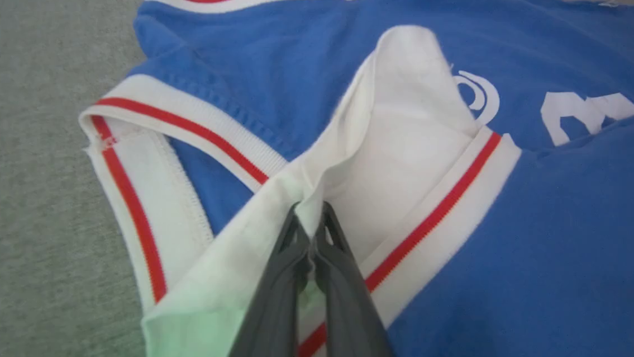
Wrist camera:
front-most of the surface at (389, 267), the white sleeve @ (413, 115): the surface at (389, 267)
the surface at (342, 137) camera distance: 10.9 cm
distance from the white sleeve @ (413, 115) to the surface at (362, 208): 4.8 cm
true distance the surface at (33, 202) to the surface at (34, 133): 3.4 cm
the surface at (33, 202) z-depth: 10.1 cm
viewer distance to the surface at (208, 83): 11.8 cm
